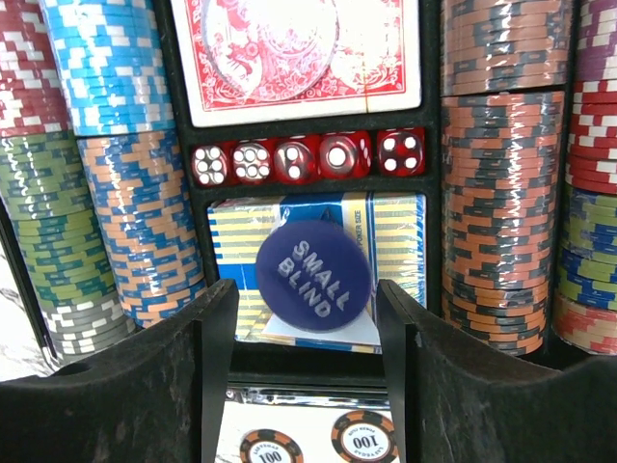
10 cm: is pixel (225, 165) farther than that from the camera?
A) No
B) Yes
B
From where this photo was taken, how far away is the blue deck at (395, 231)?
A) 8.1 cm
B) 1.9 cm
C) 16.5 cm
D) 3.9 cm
C
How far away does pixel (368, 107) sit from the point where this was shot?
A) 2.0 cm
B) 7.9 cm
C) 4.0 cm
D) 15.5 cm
D
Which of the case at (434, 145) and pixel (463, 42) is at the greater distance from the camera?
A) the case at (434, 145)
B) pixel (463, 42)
A
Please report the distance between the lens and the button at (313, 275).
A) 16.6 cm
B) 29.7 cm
A
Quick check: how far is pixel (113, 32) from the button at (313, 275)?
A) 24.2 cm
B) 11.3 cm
B
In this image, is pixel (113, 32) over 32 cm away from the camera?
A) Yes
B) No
B
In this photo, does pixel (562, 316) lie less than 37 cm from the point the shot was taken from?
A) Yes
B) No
A
